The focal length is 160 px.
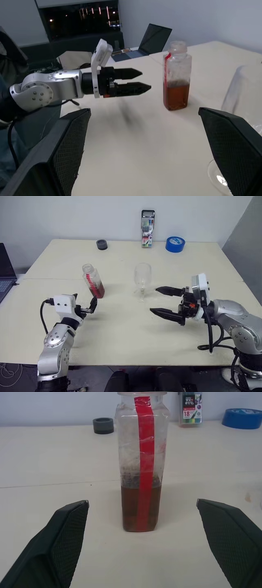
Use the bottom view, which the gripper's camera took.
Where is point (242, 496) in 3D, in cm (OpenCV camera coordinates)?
(17.4, 1.0, 25.0)

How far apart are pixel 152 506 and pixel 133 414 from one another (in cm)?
9.5

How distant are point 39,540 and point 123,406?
12.7 cm

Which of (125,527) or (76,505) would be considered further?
(125,527)

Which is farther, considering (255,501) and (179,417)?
(179,417)

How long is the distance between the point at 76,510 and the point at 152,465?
0.320 feet

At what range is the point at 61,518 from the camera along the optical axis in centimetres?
7.0

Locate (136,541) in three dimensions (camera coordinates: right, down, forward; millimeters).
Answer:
(5, 61, 190)

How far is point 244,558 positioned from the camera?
0.063 metres

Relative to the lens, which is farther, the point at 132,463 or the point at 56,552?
the point at 132,463

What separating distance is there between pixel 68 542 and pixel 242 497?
0.270 metres

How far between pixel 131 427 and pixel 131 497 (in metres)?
0.072

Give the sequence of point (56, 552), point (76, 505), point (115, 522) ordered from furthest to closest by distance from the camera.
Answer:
1. point (115, 522)
2. point (76, 505)
3. point (56, 552)

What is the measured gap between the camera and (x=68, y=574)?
0.070 metres

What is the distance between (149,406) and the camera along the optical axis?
136mm

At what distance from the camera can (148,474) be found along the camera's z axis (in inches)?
6.41

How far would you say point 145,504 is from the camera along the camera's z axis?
0.587 feet

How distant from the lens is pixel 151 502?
0.179m

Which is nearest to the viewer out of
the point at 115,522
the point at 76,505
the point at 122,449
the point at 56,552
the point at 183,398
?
the point at 56,552

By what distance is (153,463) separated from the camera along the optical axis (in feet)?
0.517

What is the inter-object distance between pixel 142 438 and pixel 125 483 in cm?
5.0

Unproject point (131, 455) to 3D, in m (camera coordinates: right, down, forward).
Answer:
(0.000, -0.033, 0.154)

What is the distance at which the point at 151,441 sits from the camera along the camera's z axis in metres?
0.146
